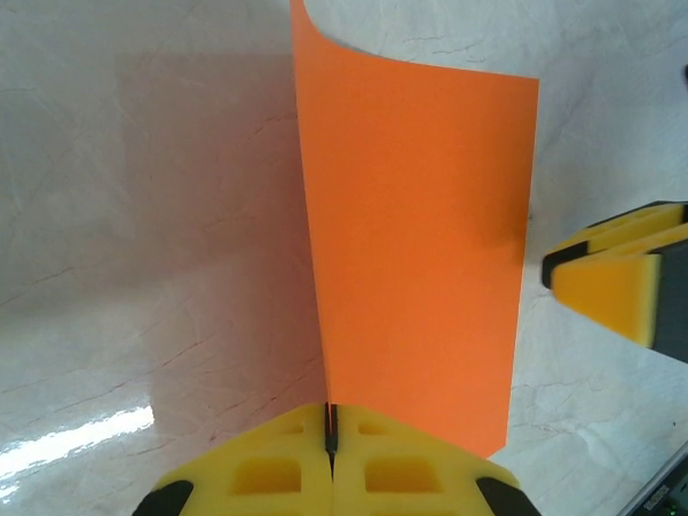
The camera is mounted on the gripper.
farther from lens, the spot at pixel (251, 184) or the spot at pixel (507, 372) - the spot at pixel (507, 372)
